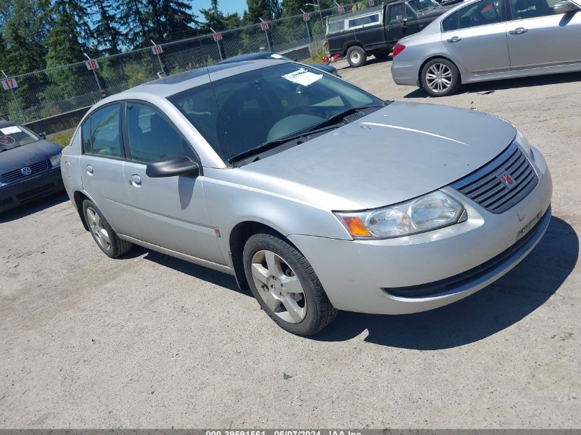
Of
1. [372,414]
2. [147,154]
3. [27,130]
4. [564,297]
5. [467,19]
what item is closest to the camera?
[372,414]

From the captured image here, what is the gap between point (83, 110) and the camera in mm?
19331

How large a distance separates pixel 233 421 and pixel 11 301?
341cm

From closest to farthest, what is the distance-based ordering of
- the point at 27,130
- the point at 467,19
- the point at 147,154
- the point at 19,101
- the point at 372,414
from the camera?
1. the point at 372,414
2. the point at 147,154
3. the point at 467,19
4. the point at 27,130
5. the point at 19,101

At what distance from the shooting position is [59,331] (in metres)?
4.43

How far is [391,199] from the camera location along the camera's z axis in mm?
2854

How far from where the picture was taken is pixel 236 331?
3.79 metres

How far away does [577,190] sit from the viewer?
4569 mm

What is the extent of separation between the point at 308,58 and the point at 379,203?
78.9 ft

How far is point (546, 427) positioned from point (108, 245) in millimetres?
4494

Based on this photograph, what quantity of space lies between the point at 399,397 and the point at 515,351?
0.69 metres

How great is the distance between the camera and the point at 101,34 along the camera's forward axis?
48748 mm

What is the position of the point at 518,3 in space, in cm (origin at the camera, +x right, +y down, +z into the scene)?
(344, -323, 814)

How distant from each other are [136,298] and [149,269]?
59cm

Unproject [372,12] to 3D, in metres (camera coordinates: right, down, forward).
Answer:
(2.64, -6.57, 17.33)

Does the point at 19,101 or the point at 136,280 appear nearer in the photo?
the point at 136,280

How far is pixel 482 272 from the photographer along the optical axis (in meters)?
2.98

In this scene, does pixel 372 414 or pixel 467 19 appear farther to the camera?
pixel 467 19

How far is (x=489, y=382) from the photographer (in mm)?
2747

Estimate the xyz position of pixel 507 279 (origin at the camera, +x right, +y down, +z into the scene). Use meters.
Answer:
(1.42, 0.41, 3.56)

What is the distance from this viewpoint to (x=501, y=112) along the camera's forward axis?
750cm

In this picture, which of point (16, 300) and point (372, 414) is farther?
point (16, 300)

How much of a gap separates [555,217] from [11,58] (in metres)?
56.4
